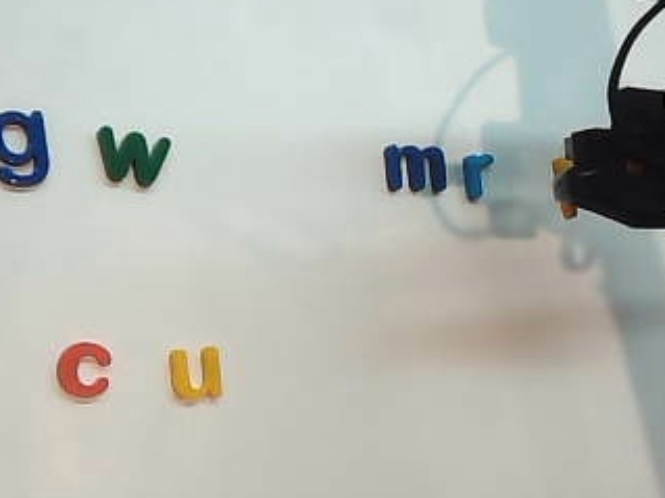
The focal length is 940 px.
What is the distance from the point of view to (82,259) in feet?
1.345

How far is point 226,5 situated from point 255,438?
0.208 m

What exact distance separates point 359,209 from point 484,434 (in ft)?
0.435

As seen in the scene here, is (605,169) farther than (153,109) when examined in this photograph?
No

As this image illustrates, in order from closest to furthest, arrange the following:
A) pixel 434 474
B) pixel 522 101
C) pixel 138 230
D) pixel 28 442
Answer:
pixel 28 442 → pixel 138 230 → pixel 434 474 → pixel 522 101

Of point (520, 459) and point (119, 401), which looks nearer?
point (119, 401)

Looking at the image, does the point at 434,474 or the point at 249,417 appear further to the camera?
the point at 434,474

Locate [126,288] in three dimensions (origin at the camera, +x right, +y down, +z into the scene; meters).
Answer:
(-0.092, 0.018, 0.416)

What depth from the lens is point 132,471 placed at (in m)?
0.403

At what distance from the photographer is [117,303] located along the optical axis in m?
0.414

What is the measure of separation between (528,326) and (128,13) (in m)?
0.258

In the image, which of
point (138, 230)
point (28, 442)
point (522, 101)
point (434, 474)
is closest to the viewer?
point (28, 442)

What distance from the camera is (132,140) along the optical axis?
426mm

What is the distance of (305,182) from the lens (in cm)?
46.5

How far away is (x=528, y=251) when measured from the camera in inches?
20.38

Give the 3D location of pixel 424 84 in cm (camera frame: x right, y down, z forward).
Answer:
(4.8, -8.6, 50.7)

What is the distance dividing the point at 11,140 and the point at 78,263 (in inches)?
2.33

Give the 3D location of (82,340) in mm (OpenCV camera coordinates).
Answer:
(-108, 40, 403)

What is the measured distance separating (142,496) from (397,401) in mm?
135

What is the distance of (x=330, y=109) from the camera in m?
0.479

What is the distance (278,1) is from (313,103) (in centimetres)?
5.3

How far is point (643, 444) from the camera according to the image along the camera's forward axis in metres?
0.529

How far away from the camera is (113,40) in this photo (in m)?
0.435
